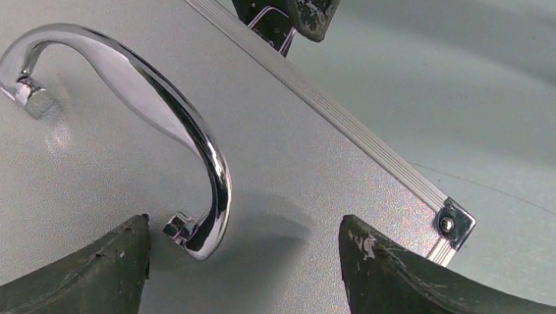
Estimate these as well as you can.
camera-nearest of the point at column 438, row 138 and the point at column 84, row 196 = point at column 84, row 196
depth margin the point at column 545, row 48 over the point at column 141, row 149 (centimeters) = 24.6
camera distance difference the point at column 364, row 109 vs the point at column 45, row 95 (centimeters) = 20.4
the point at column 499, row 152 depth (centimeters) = 37.0
